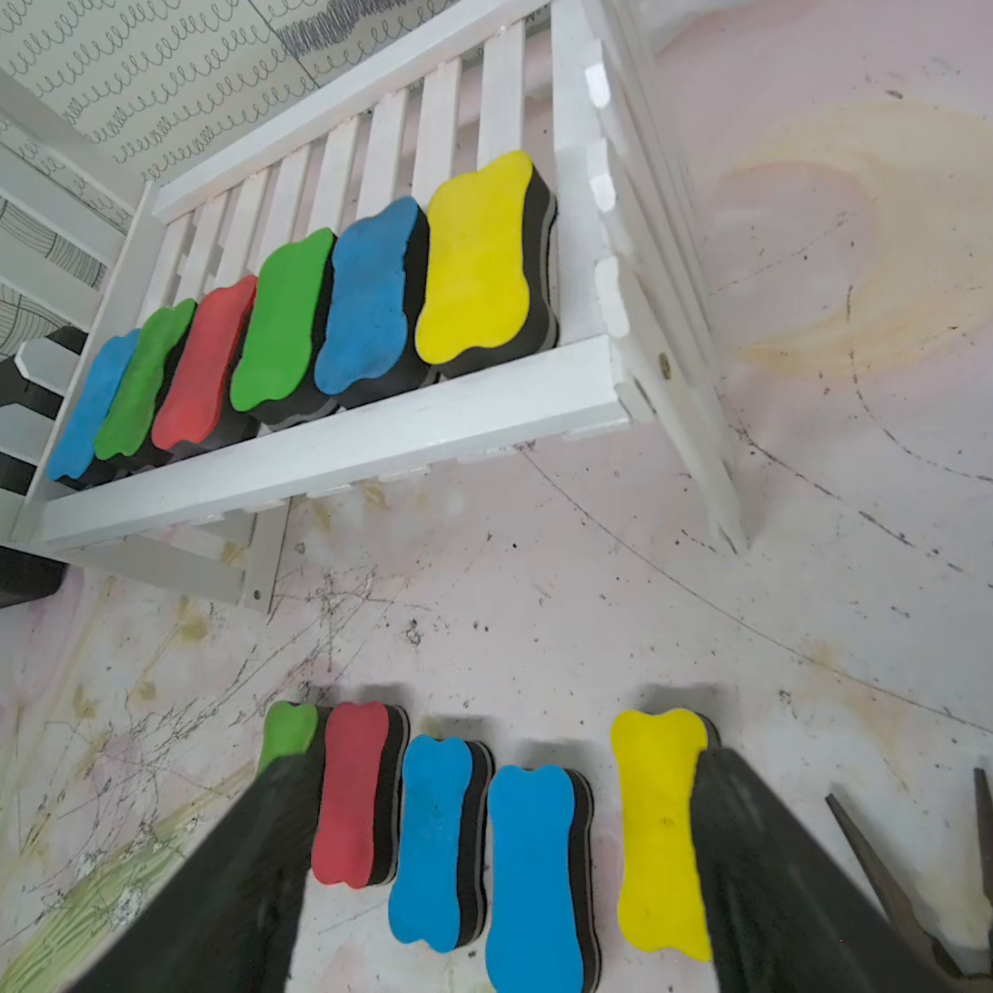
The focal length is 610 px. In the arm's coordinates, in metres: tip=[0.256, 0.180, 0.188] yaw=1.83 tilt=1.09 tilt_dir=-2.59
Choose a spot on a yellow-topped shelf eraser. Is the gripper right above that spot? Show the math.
Yellow-topped shelf eraser: pixel (659, 745)
Going straight down, the gripper lands at: (727, 814)
Gap right in the picture ~ -0.016 m
Gap up in the picture ~ 0.021 m
Picture right, in the arm's axes = (cos(yaw), sin(yaw)) = (cos(1.83), sin(1.83)) = (-0.256, 0.967)
Picture up, in the arm's axes = (-sin(yaw), cos(yaw)) = (-0.967, -0.256)
Move = gap right * picture right + gap up * picture up = -0.016 * (-0.256, 0.967) + 0.021 * (-0.967, -0.256) = (-0.016, -0.021) m
Goal = tip + move = (0.256, 0.180) + (-0.016, -0.021) = (0.240, 0.159) m
Length of the move = sqrt((-0.016)**2 + (-0.021)**2) = 0.026 m
Lined up (within 0.02 m)? 0.026 >= 0.02, so no
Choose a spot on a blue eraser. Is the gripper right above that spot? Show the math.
Blue eraser: pixel (434, 896)
Going straight down, the gripper lands at: (727, 814)
Gap right in the picture ~ -0.117 m
Gap up in the picture ~ -0.026 m
Picture right, in the arm's axes = (cos(yaw), sin(yaw)) = (cos(1.83), sin(1.83)) = (-0.256, 0.967)
Picture up, in the arm's axes = (-sin(yaw), cos(yaw)) = (-0.967, -0.256)
Move = gap right * picture right + gap up * picture up = -0.117 * (-0.256, 0.967) + (-0.026) * (-0.967, -0.256) = (0.055, -0.106) m
Goal = tip + move = (0.256, 0.180) + (0.055, -0.106) = (0.311, 0.074) m
Length of the move = sqrt(0.055**2 + (-0.106)**2) = 0.119 m
Lined up (within 0.02 m)? 0.119 >= 0.02, so no
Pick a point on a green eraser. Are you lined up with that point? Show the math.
Green eraser: pixel (289, 729)
Going straight down, the gripper lands at: (727, 814)
Gap right in the picture ~ -0.208 m
Gap up in the picture ~ 0.036 m
Picture right, in the arm's axes = (cos(yaw), sin(yaw)) = (cos(1.83), sin(1.83)) = (-0.256, 0.967)
Picture up, in the arm's axes = (-sin(yaw), cos(yaw)) = (-0.967, -0.256)
Move = gap right * picture right + gap up * picture up = -0.208 * (-0.256, 0.967) + 0.036 * (-0.967, -0.256) = (0.018, -0.210) m
Goal = tip + move = (0.256, 0.180) + (0.018, -0.210) = (0.274, -0.030) m
Length of the move = sqrt(0.018**2 + (-0.210)**2) = 0.211 m
Lined up (within 0.02 m)? 0.211 >= 0.02, so no
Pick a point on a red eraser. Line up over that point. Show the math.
Red eraser: pixel (368, 729)
Going straight down, the gripper lands at: (727, 814)
Gap right in the picture ~ -0.158 m
Gap up in the picture ~ 0.034 m
Picture right, in the arm's axes = (cos(yaw), sin(yaw)) = (cos(1.83), sin(1.83)) = (-0.256, 0.967)
Picture up, in the arm's axes = (-sin(yaw), cos(yaw)) = (-0.967, -0.256)
Move = gap right * picture right + gap up * picture up = -0.158 * (-0.256, 0.967) + 0.034 * (-0.967, -0.256) = (0.008, -0.161) m
Goal = tip + move = (0.256, 0.180) + (0.008, -0.161) = (0.264, 0.019) m
Length of the move = sqrt(0.008**2 + (-0.161)**2) = 0.161 m
Already lined up (within 0.02 m)? 0.161 >= 0.02, so no
